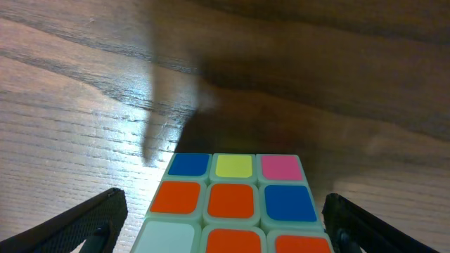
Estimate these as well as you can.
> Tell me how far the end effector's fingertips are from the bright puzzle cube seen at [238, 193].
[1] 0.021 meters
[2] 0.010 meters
1
